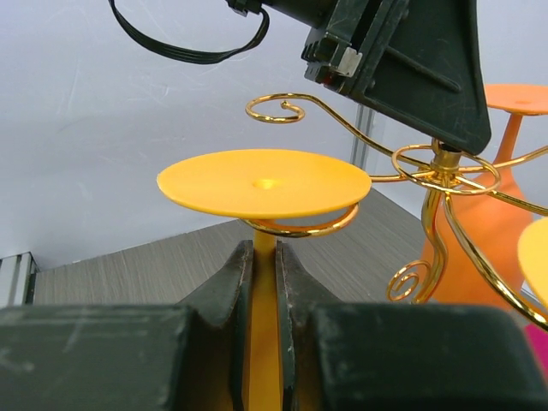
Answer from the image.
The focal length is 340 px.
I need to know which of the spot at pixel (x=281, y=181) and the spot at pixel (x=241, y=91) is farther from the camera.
The spot at pixel (x=241, y=91)
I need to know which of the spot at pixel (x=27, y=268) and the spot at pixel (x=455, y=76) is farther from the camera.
The spot at pixel (x=27, y=268)
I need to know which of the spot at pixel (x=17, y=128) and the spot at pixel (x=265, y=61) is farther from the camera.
The spot at pixel (x=265, y=61)
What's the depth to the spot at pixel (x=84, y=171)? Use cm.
~57.7 cm
